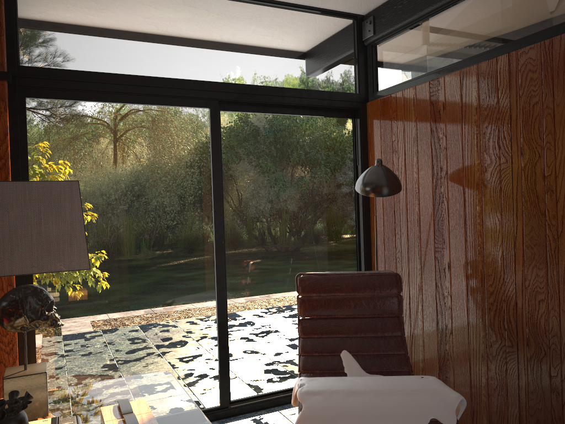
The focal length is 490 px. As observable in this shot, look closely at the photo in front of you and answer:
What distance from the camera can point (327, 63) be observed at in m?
3.30

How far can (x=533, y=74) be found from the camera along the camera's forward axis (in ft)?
7.38

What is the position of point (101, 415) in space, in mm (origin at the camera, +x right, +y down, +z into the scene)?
(-539, 609, 1461)

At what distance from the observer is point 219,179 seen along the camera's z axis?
9.70ft

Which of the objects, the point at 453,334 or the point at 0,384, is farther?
the point at 453,334

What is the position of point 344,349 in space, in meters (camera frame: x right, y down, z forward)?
(0.32, 0.72, 2.58)

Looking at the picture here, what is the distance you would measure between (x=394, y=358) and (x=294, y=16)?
7.19ft

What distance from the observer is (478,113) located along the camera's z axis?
254cm

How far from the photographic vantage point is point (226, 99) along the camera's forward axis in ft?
9.73

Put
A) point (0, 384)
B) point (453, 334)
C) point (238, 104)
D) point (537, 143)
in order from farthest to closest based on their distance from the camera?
1. point (238, 104)
2. point (453, 334)
3. point (0, 384)
4. point (537, 143)

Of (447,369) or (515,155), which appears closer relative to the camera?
(515,155)

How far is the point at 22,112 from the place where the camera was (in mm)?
2505

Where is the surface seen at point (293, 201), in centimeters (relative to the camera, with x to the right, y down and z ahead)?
(7, -7, 323)

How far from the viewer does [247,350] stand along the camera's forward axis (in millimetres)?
3085

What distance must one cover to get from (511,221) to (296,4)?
1.90m

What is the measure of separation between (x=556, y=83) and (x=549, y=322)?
1069 millimetres

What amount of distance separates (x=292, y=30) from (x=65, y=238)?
2.24 m

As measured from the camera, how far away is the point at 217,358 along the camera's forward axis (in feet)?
9.68

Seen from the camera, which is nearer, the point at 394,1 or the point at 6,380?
the point at 6,380

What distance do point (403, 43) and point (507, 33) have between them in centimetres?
80

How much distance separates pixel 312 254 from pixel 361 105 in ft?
3.56

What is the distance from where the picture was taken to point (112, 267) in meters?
2.69

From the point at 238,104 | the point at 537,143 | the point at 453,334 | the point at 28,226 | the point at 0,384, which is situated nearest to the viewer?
the point at 28,226
